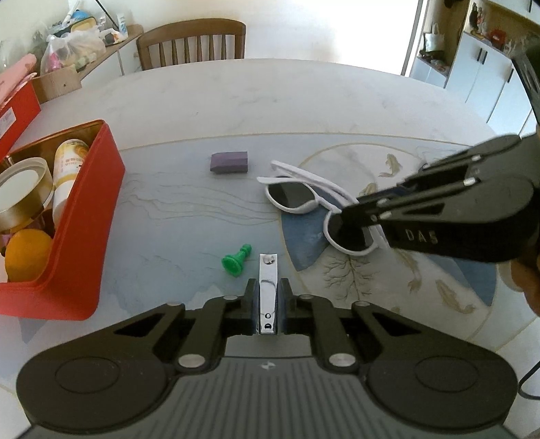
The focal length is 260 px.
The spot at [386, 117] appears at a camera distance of 34.3 cm.
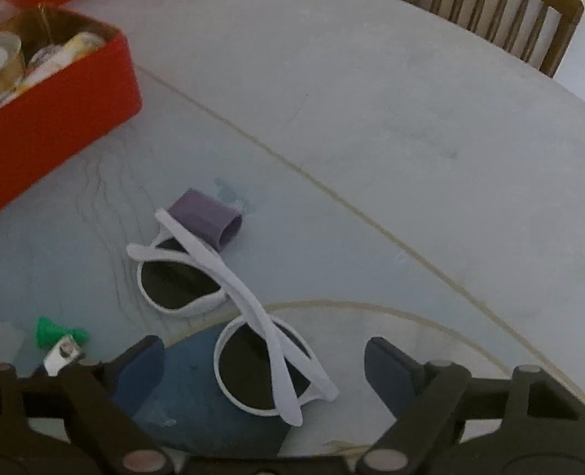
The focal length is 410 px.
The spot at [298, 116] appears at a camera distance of 27.8 cm.
